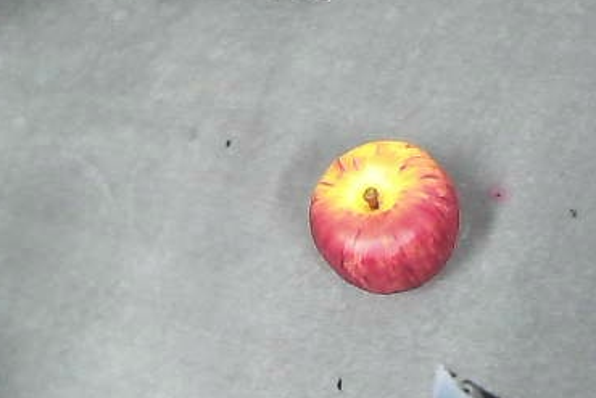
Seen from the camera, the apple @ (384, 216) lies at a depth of 33.6 centimeters.
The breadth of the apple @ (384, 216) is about 7.3 centimeters.
